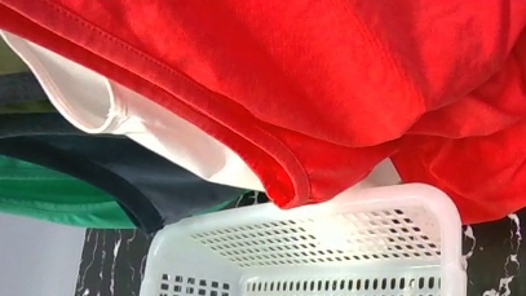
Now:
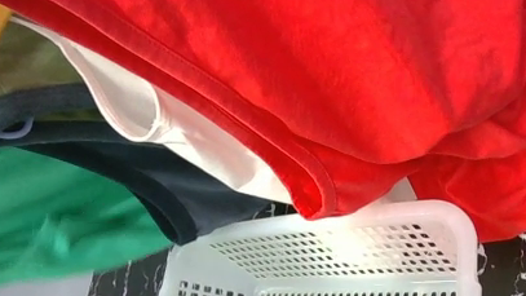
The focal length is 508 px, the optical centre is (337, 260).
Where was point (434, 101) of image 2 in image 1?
[409, 78]
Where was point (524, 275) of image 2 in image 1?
[514, 257]
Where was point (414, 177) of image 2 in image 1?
[395, 158]
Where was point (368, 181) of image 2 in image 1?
[344, 166]
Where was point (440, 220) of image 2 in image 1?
[422, 204]
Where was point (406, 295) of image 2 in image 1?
[393, 281]
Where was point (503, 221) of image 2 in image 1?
[490, 201]
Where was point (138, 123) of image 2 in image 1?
[95, 113]
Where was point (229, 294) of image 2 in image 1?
[214, 284]
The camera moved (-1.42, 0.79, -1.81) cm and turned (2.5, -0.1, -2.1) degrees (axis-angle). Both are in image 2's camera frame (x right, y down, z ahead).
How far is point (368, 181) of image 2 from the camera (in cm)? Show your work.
In image 1: (344, 166)
Lens distortion: small
Without the rotation = (344, 166) rotated by (-2.5, 0.1, 2.1) degrees = (348, 189)
Disparity in x = 348 - 368 = -20 px
Pixels from centre = 348 - 337 = 11 px
Depth = (focal length · move right - pixels from centre · move ahead) / disparity = (508 · (-1.42) - 11 · (-1.81)) / (-20) = (-721.36 - (-19.91)) / (-20) = -701.45 / (-20) = 35.1 cm
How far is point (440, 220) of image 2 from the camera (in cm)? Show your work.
In image 1: (422, 204)
Lens distortion: small
Without the rotation = (422, 204) rotated by (-2.5, 0.1, 2.1) degrees = (424, 229)
Disparity in x = 424 - 440 = -16 px
Pixels from centre = 424 - 337 = 87 px
Depth = (focal length · move right - pixels from centre · move ahead) / disparity = (508 · (-1.42) - 87 · (-1.81)) / (-16) = (-721.36 - (-157.47)) / (-16) = -563.89 / (-16) = 35.2 cm
